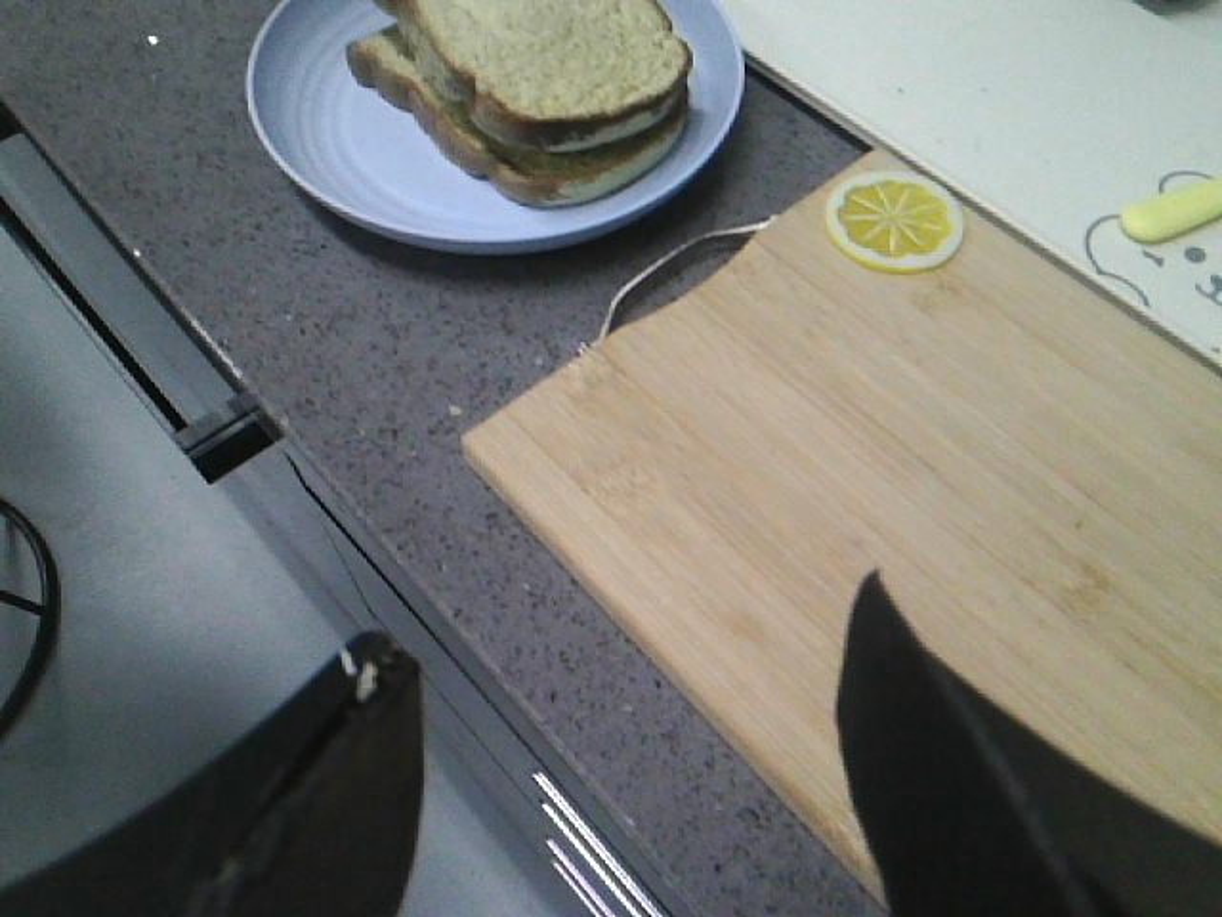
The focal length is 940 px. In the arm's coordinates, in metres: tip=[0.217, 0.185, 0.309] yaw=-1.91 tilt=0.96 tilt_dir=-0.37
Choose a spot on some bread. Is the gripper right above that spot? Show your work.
Bread: at (548, 75)
Spot straight below the gripper: (611, 912)
Error right in the picture: about -0.021 m
Error up in the picture: about 0.306 m
Picture right, in the arm's axes = (cos(yaw), sin(yaw)) = (cos(-1.91), sin(-1.91)) = (-0.333, -0.943)
Picture up, in the arm's axes = (-sin(yaw), cos(yaw)) = (0.943, -0.333)
Move = error right * picture right + error up * picture up = -0.021 * (-0.333, -0.943) + 0.306 * (0.943, -0.333) = (0.296, -0.082) m
Goal = tip + move = (0.217, 0.185) + (0.296, -0.082) = (0.513, 0.103) m
Distance to move = sqrt(0.296^2 + (-0.082)^2) = 0.307 m
Lined up (within 0.02 m)? 0.307 >= 0.02, so no
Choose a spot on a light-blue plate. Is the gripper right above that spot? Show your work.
Light-blue plate: at (358, 153)
Spot straight below the gripper: (611, 912)
Error right in the picture: about -0.113 m
Error up in the picture: about 0.321 m
Picture right, in the arm's axes = (cos(yaw), sin(yaw)) = (cos(-1.91), sin(-1.91)) = (-0.333, -0.943)
Picture up, in the arm's axes = (-sin(yaw), cos(yaw)) = (0.943, -0.333)
Move = error right * picture right + error up * picture up = -0.113 * (-0.333, -0.943) + 0.321 * (0.943, -0.333) = (0.340, 0.000) m
Goal = tip + move = (0.217, 0.185) + (0.340, 0.000) = (0.557, 0.185) m
Distance to move = sqrt(0.340^2 + 0.000^2) = 0.340 m
Lined up (within 0.02 m)? 0.340 >= 0.02, so no
